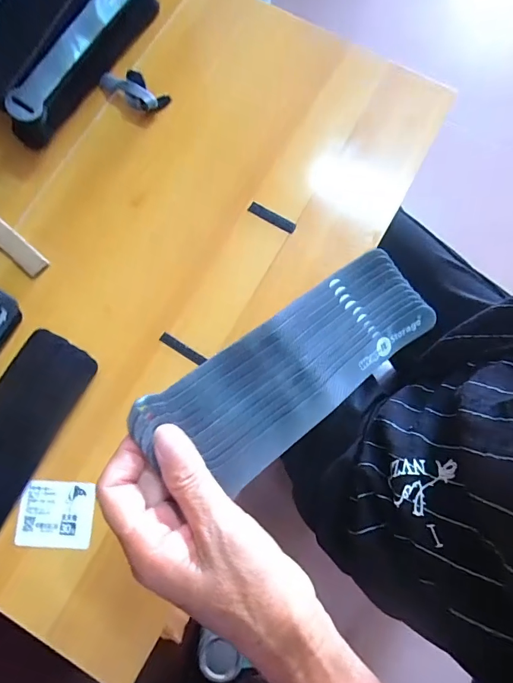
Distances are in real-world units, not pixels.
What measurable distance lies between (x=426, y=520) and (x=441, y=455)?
5.1cm

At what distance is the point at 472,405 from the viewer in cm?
27.9

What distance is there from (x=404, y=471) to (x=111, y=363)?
0.27 meters

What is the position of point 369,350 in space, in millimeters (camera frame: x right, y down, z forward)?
(74, 6, 260)

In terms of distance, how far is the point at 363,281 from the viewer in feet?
0.89

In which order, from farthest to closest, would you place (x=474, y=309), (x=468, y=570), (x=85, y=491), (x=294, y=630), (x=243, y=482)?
(x=474, y=309) → (x=85, y=491) → (x=468, y=570) → (x=243, y=482) → (x=294, y=630)

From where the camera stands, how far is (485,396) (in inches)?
10.91

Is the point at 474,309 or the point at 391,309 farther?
the point at 474,309

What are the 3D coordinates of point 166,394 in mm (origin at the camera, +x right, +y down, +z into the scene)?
(-50, 29, 218)

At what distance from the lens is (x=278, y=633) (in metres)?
0.17

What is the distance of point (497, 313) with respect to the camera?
0.33 meters

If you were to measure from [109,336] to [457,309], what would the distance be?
35.4 centimetres

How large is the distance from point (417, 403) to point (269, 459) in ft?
0.62

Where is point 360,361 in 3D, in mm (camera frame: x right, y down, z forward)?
(67, 13, 257)

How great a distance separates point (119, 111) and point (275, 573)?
420 millimetres

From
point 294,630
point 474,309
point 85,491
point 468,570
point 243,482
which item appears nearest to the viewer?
point 294,630

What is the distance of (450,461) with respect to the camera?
294mm

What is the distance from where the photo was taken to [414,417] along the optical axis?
0.34 meters

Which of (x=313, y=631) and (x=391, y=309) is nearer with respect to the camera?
(x=313, y=631)

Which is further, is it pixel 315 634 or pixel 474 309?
pixel 474 309

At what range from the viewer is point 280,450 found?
23.2 centimetres

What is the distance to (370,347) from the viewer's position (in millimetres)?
261

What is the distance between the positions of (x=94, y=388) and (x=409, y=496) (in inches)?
11.10
